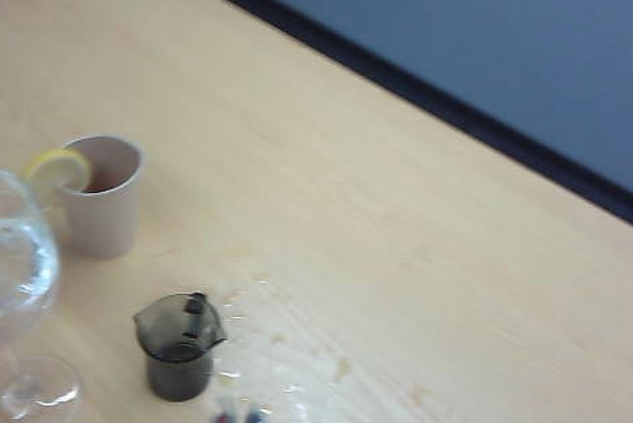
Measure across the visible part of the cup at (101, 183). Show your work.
Real size ≈ 10.8 cm
Edge pixels: (93, 256), (107, 134)
Apparent size = √((107 − 93)² + (256 − 134)²) = 123 px
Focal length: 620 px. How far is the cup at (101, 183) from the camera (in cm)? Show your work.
Depth = focal length × real size ÷ apparent size = 620 × 10.8 ÷ 123 = 54.4 cm
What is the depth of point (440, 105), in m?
2.013
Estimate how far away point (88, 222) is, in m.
0.515
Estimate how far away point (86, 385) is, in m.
0.469
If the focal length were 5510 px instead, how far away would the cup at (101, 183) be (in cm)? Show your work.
Depth = focal length × real size ÷ apparent size = 5510 × 10.8 ÷ 123 = 483.8 cm
